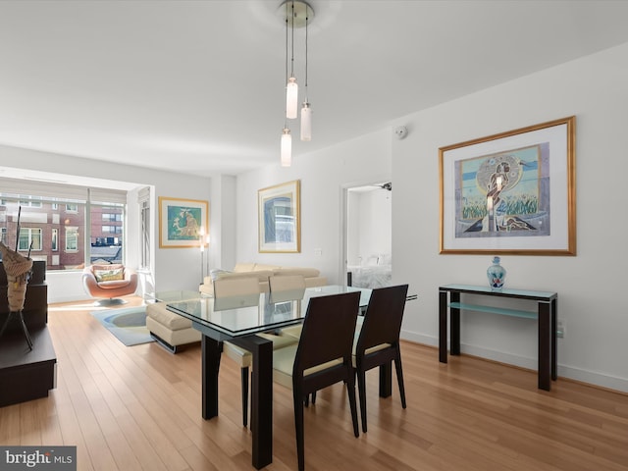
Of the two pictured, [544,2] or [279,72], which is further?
[279,72]

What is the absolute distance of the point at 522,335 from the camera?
3.03 meters

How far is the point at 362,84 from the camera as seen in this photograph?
3158 mm

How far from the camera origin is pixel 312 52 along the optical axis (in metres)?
2.61

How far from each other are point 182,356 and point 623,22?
180 inches

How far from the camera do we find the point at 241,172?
698 cm

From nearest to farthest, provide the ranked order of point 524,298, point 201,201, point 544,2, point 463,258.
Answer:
point 544,2, point 524,298, point 463,258, point 201,201

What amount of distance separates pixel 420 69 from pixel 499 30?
66cm

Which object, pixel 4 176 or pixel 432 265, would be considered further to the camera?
pixel 4 176

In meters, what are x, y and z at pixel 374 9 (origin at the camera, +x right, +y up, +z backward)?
(0.39, 1.46, -2.13)

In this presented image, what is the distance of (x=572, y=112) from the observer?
9.08 feet

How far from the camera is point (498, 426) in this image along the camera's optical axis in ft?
6.92

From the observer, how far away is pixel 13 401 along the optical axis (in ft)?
7.88

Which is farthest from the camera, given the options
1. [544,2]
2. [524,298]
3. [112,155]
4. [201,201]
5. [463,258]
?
[201,201]

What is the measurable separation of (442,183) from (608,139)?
136cm

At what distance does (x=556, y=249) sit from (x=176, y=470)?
3194 millimetres

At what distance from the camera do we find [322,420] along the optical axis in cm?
220

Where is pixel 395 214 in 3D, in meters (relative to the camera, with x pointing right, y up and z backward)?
(0.99, 0.26, -4.01)

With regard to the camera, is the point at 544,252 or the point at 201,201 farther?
the point at 201,201

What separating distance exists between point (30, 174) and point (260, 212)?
4071mm

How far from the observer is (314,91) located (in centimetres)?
330

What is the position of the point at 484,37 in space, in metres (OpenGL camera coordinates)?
(1.25, 1.45, -2.42)

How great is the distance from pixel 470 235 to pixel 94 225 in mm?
7581
